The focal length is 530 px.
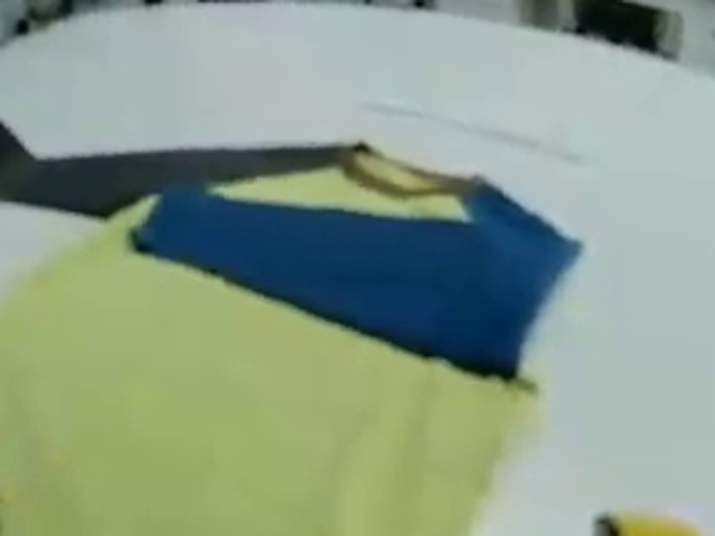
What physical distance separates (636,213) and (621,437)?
247mm

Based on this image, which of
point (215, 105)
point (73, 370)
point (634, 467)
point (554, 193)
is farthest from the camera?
point (215, 105)

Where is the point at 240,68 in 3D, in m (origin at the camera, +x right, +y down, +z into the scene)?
(-0.179, -0.317, 0.774)

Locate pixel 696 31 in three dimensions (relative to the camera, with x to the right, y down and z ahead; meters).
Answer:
(1.507, -0.999, 1.757)

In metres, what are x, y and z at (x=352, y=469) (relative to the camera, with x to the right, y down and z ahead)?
(-0.001, 0.097, 0.240)

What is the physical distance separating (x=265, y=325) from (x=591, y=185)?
333 millimetres

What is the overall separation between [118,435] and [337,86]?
0.556 metres

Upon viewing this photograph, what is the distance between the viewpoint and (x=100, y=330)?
314 millimetres

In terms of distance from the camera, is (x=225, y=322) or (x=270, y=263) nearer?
(x=225, y=322)

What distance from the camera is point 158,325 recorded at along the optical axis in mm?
319

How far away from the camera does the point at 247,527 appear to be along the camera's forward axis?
21.4cm

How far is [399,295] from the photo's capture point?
33.6cm

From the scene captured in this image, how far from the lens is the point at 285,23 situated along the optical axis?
104.3 cm

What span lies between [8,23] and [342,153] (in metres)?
5.446

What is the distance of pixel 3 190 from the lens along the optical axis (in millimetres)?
481

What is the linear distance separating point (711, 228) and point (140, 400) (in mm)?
483

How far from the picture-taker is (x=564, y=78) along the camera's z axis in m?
0.719

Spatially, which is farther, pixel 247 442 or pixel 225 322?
pixel 225 322

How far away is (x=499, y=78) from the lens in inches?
27.70

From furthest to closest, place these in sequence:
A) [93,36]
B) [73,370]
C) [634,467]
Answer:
[93,36]
[73,370]
[634,467]

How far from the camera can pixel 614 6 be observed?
269.8 centimetres

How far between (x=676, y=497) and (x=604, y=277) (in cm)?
17.5

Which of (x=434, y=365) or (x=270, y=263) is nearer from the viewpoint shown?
(x=434, y=365)
